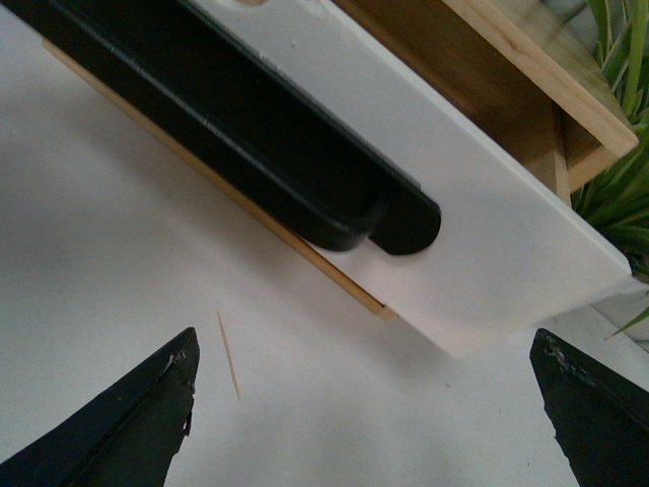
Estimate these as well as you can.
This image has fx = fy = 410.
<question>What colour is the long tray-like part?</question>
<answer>The long tray-like part is black.</answer>
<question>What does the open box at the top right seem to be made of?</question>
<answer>It seems to be made of light-coloured wood.</answer>
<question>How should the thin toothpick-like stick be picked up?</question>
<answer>Gently, with a light pinch.</answer>
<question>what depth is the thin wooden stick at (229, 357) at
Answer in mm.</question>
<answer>250 millimetres</answer>
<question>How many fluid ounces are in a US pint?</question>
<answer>16 fluid ounces</answer>
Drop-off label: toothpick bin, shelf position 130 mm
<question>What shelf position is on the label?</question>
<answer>The label gives a shelf position of 130 mm.</answer>
